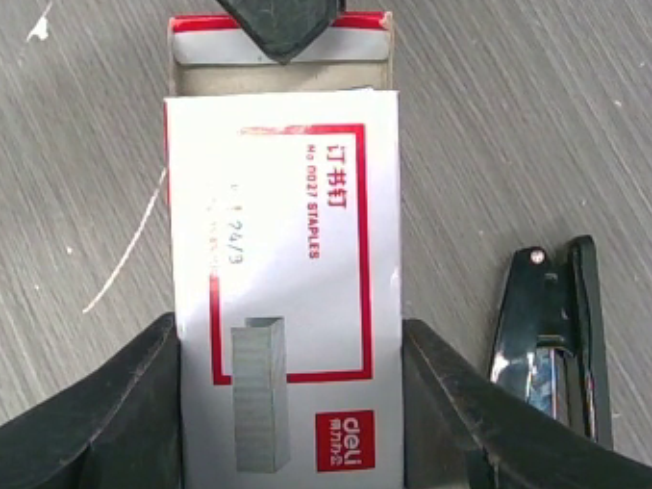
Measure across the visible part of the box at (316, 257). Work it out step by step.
Actual span: about 3.7 cm
Edge pixels: (174, 261), (399, 255)
Span in pixels = sqrt((399 - 174)^2 + (261 - 255)^2) = 225 px
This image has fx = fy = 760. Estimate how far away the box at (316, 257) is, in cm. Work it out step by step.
Depth = focal length * actual span / span in pixels = 760 * 3.7 / 225 = 12.5 cm
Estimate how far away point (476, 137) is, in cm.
37.3
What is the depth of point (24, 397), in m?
0.353
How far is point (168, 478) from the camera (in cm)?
12.3
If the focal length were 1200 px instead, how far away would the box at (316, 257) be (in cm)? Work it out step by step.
Depth = focal length * actual span / span in pixels = 1200 * 3.7 / 225 = 19.7 cm
